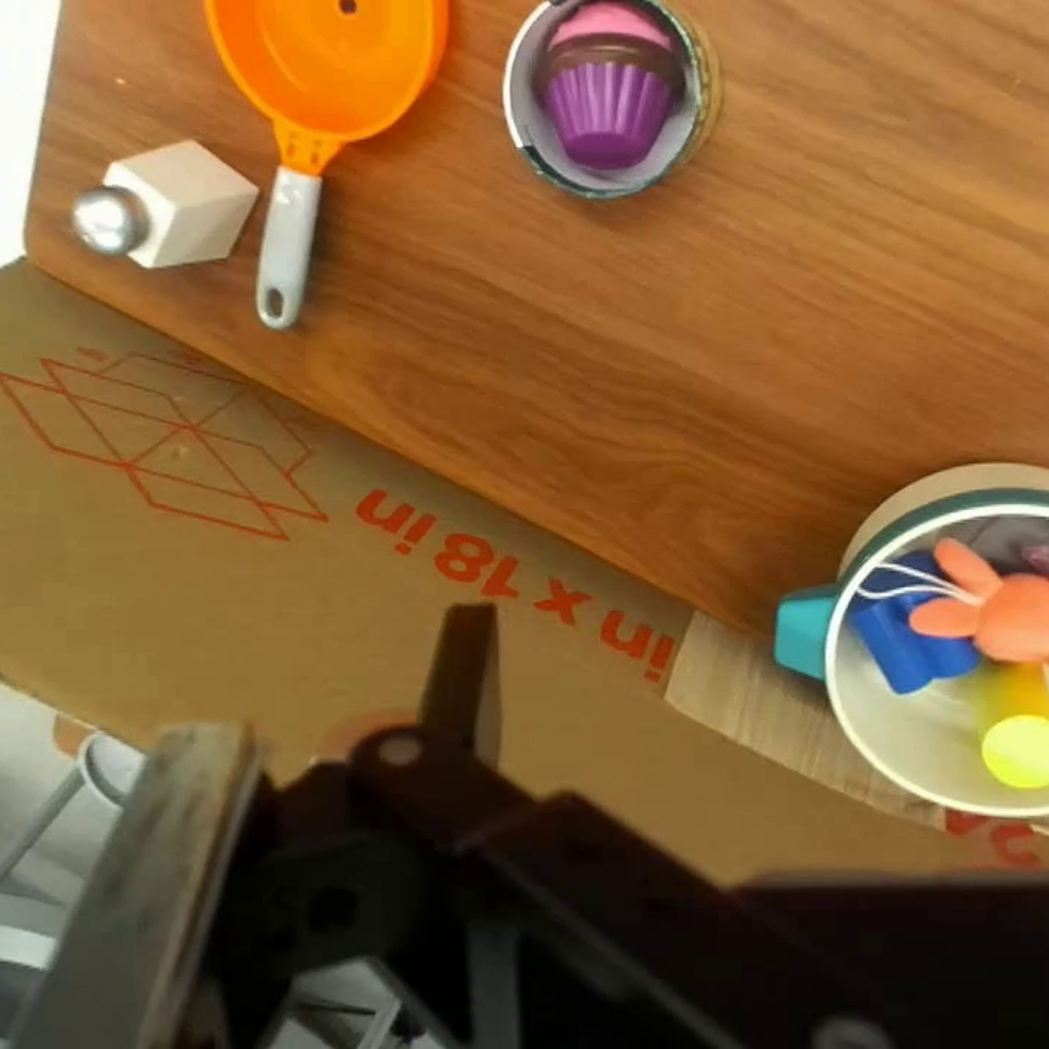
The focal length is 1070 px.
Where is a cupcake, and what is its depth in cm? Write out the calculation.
Position in the image: (611, 70)
Endpoints: (548, 51), (666, 118)
Span in pixels = sqrt((666 - 548)**2 + (118 - 51)**2) = 136 px
Physical span ~ 4.4 cm
Distance = focal length * physical span / span in pixels = 1070 * 4.4 / 136 = 34.6 cm
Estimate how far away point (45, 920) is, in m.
1.15
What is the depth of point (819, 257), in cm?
40.6
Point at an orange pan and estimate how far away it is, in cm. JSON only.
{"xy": [332, 60], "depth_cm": 41.5}
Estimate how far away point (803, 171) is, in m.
0.40
